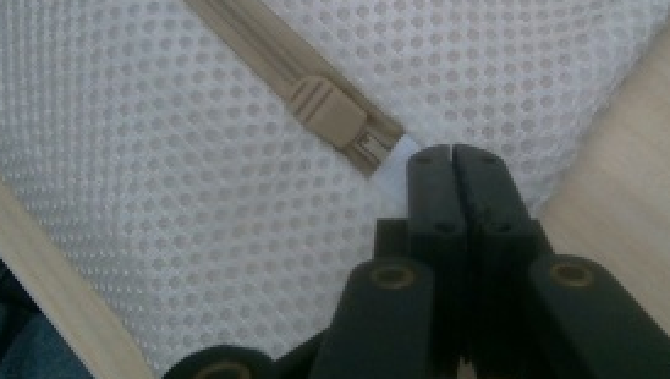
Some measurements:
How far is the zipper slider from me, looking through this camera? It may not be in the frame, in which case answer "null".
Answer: 0.118 meters.
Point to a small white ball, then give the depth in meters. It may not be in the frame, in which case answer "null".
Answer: null
